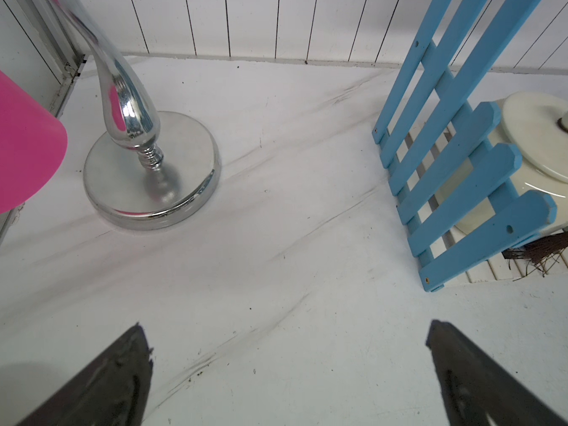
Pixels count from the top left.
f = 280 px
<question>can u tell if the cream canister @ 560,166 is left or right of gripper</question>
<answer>Right</answer>
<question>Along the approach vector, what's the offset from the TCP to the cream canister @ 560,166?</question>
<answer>13 centimetres</answer>
